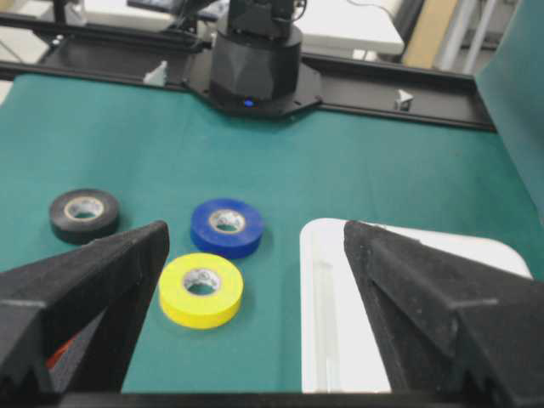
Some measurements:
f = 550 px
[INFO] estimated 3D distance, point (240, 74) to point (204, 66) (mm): 102
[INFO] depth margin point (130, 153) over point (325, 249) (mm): 99
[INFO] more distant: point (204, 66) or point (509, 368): point (204, 66)
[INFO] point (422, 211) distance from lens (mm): 631
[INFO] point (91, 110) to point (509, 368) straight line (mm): 686
